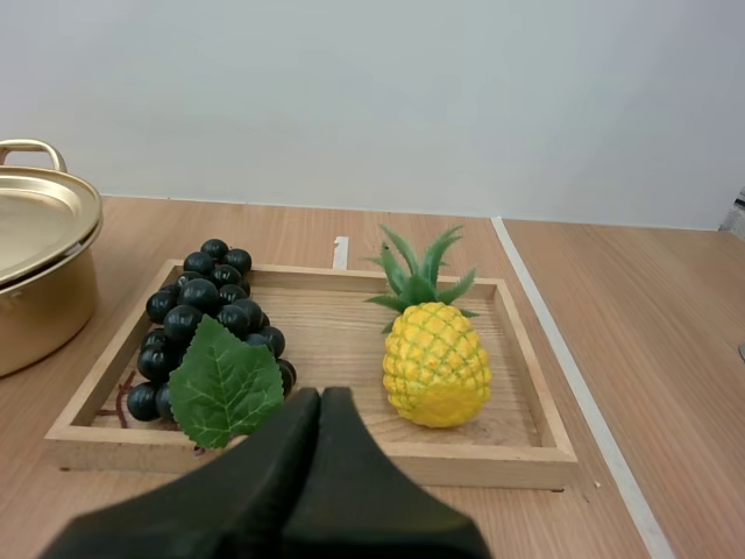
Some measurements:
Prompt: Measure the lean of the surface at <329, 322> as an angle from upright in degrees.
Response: 90

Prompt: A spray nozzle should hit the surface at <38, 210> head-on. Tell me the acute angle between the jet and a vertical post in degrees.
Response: 9

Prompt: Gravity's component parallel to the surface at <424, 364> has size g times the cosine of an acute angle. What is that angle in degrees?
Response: 51

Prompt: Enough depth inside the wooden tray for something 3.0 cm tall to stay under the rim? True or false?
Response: False

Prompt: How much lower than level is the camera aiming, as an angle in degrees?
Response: 35

